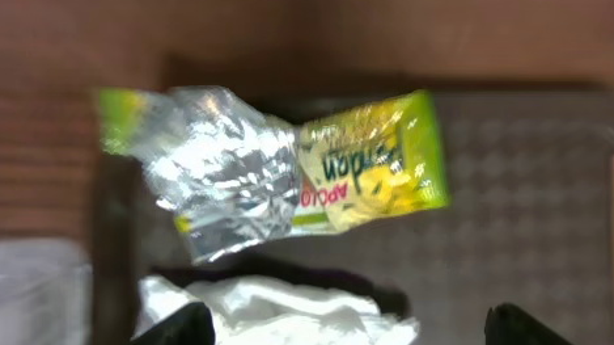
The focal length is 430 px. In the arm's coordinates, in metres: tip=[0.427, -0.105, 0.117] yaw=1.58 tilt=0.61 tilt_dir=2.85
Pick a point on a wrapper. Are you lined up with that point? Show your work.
Wrapper: at (287, 168)
Where the gripper would land if it went straight down: (304, 271)
Offset right in the image ≈ -0.011 m
Offset up in the image ≈ 0.048 m
Image right, in the arm's axes = (cos(yaw), sin(yaw)) = (cos(1.58), sin(1.58)) = (-0.009, 1.000)
Image up, in the arm's axes = (-sin(yaw), cos(yaw)) = (-1.000, -0.009)
Move = offset right × image right + offset up × image up = -0.011 × (-0.009, 1.000) + 0.048 × (-1.000, -0.009) = (-0.048, -0.011) m
New position = tip + move = (0.427, -0.105) + (-0.048, -0.011) = (0.379, -0.116) m
Length of the move = √((-0.048)² + (-0.011)²) = 0.049 m
Lined up (within 0.02 m)? 0.049 ≥ 0.02, so no
